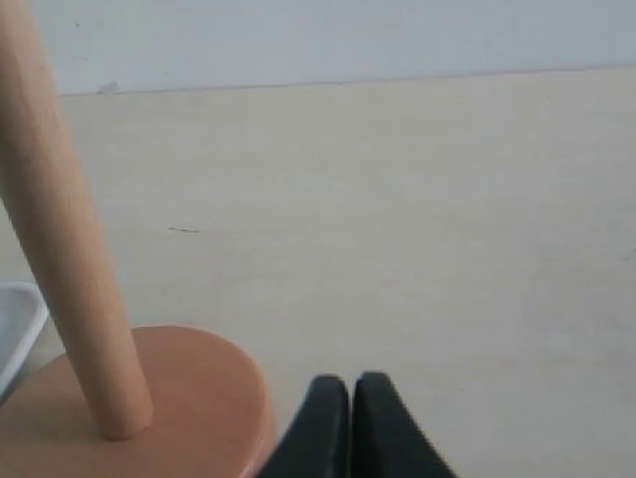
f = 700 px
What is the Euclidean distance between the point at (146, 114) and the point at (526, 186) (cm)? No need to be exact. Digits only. 36
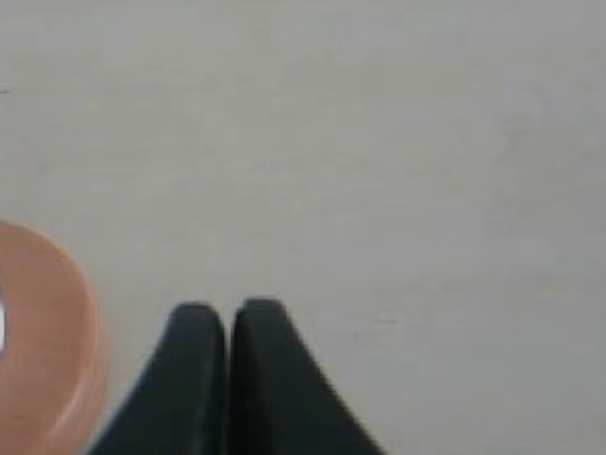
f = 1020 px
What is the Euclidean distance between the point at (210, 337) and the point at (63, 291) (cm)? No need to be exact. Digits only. 24
